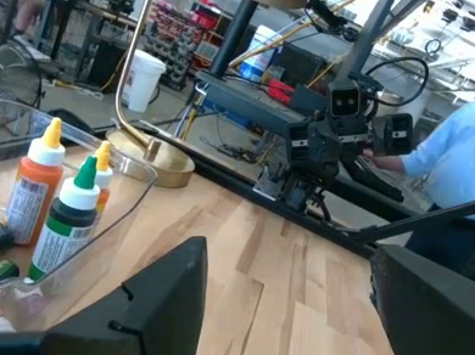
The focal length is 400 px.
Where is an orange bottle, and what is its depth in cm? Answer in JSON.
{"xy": [39, 173], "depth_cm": 33.6}
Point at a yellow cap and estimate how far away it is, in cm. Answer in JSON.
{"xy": [52, 134], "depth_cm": 33.8}
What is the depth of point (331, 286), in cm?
57.9
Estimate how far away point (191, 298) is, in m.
0.085
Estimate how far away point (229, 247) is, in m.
0.549
